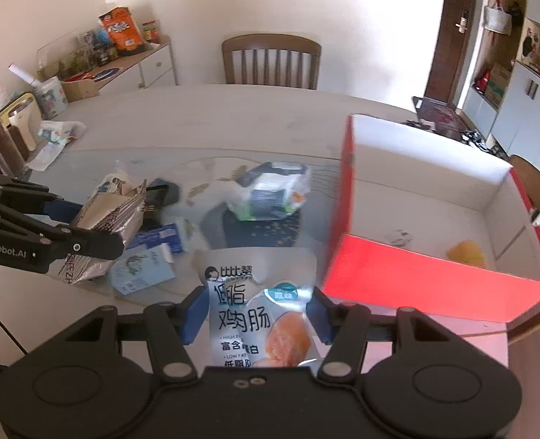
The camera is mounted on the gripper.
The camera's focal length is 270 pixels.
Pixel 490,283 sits 0.194 metres from the camera.
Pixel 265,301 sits 0.115 metres from the camera.
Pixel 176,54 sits 1.527 metres from the camera.
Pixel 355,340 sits 0.070 metres from the camera.
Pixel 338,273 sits 0.251 metres from the camera.
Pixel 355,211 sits 0.389 metres from the camera.
